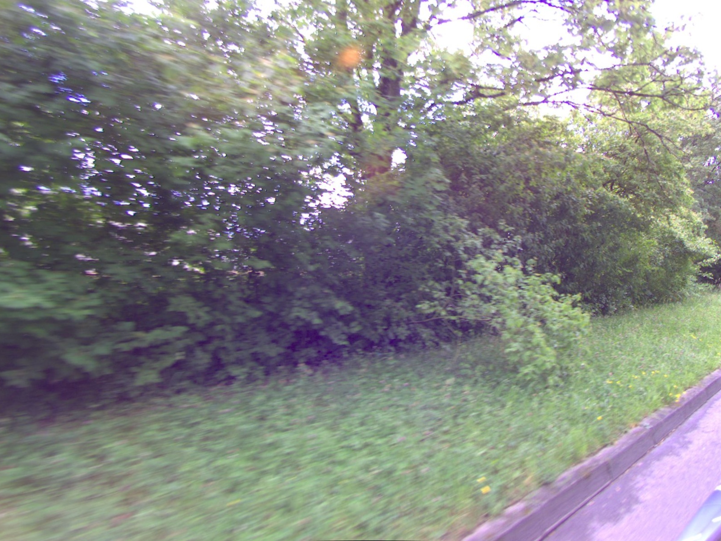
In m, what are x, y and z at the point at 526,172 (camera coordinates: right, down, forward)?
(2.73, -1.55, 7.27)

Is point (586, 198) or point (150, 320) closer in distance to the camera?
point (150, 320)

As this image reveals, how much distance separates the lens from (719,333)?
26.1 ft

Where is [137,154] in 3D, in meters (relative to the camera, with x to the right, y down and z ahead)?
(-2.01, -1.01, 4.09)

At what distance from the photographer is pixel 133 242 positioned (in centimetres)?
468

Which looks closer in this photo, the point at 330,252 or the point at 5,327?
the point at 5,327

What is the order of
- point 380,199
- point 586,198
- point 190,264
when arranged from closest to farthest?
point 190,264
point 380,199
point 586,198

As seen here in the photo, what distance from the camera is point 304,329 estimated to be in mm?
5669

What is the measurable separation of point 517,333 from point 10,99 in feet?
23.2

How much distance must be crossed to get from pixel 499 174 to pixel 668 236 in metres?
10.7

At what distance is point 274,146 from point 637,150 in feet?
32.1

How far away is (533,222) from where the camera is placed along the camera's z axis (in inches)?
329

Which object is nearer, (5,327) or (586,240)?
(5,327)

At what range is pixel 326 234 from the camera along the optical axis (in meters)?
5.35

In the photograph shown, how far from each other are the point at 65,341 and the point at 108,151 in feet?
5.18

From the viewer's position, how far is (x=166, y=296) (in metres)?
5.15

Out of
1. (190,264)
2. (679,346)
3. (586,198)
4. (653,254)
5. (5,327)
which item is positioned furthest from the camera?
(653,254)

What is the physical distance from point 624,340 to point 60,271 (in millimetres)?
6888

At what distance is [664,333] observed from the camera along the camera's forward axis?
759 cm

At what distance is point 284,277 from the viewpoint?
542cm

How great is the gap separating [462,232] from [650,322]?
5.00 meters

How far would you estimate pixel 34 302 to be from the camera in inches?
121

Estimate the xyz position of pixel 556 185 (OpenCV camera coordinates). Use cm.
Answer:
(346, -144, 777)
